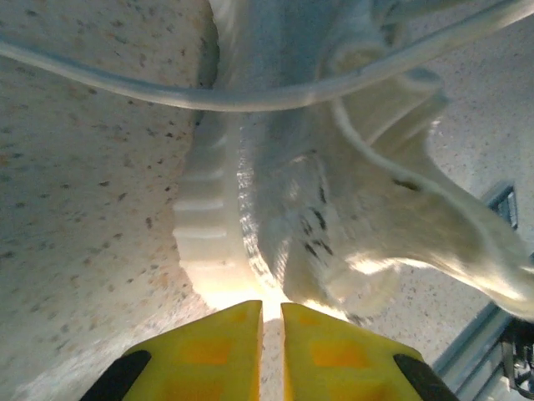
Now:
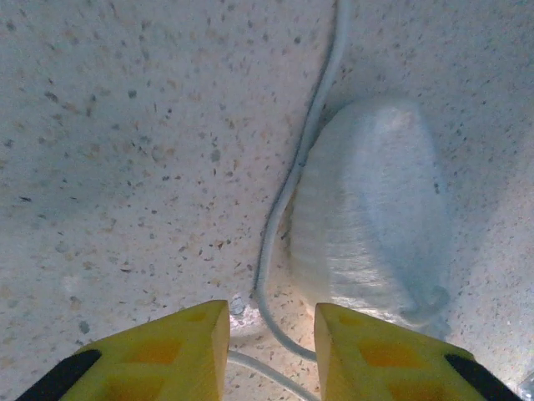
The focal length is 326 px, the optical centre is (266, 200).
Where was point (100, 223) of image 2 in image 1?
out of view
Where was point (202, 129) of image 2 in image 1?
out of view
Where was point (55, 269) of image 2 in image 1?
out of view
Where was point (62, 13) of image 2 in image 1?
out of view
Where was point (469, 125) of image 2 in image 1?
out of view
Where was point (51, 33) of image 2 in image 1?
out of view
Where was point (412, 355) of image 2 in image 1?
on the gripper
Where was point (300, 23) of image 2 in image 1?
out of view
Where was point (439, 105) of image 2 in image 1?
out of view
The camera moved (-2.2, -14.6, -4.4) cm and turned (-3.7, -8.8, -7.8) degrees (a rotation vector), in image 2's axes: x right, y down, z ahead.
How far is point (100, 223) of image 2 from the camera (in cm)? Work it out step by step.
Same point in image 1: out of view, so can't triangulate
Depth ≈ 12.3 cm
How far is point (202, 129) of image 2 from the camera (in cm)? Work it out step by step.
Same point in image 1: out of view, so can't triangulate
Depth ≈ 13.3 cm
